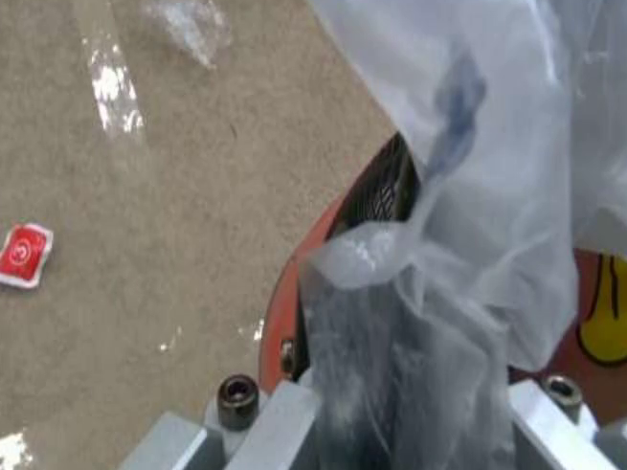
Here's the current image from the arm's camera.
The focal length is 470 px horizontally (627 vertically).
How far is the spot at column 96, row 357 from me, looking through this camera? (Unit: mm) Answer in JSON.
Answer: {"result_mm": 460}
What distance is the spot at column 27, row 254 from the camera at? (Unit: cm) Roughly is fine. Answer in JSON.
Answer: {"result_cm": 46}
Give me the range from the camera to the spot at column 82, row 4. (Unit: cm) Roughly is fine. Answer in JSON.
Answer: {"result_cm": 60}
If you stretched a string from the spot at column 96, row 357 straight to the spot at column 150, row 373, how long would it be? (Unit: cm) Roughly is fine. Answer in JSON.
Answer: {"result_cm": 5}
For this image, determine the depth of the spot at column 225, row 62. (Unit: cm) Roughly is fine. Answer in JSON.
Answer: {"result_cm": 63}
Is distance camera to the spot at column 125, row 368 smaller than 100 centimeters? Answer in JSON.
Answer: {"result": true}
